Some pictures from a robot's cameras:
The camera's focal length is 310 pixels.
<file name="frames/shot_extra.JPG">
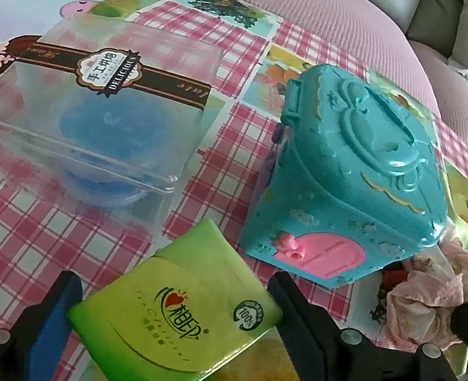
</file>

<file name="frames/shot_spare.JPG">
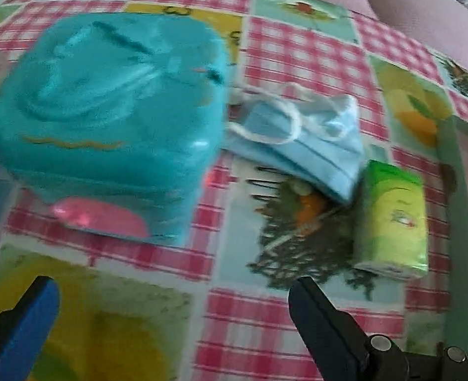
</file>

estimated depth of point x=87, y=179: 78 mm.
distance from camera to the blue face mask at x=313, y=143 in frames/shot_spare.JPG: 172 mm.
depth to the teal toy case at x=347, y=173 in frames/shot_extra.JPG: 96 mm.
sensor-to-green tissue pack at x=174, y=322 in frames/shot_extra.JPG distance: 91 mm.
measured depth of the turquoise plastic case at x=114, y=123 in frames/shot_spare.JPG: 78 mm.
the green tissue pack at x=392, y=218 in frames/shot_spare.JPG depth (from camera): 156 mm.
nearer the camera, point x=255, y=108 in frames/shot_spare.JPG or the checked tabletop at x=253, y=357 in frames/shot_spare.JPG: The checked tabletop at x=253, y=357 in frames/shot_spare.JPG.
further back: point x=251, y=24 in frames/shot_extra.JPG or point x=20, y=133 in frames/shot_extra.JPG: Point x=251, y=24 in frames/shot_extra.JPG.
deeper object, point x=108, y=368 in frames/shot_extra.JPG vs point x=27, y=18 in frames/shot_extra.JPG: Point x=27, y=18 in frames/shot_extra.JPG.
